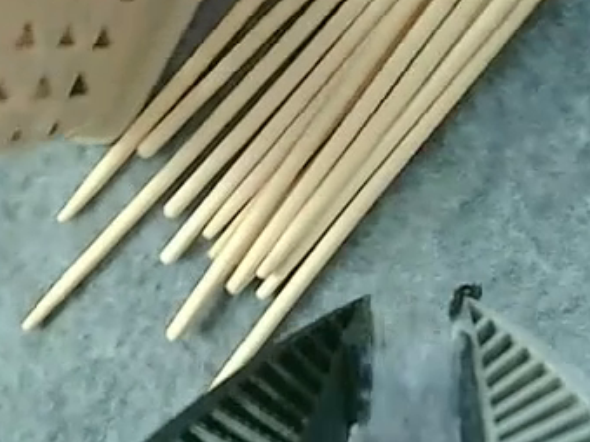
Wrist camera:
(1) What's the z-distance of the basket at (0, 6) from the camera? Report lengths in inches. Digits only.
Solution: 7
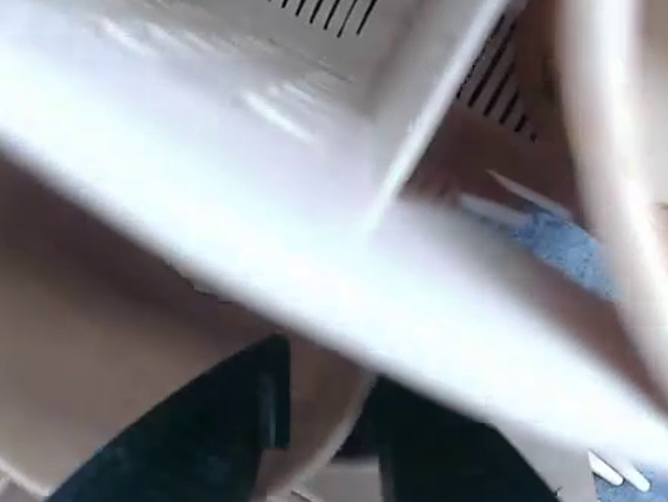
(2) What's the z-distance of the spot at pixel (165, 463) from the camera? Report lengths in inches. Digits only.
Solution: 4
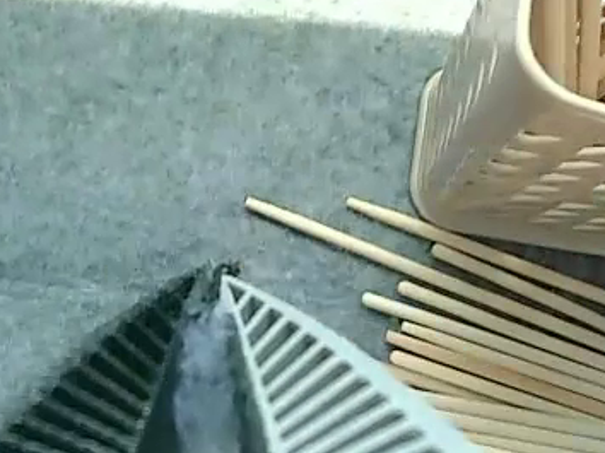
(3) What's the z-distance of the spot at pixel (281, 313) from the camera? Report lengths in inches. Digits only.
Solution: 5
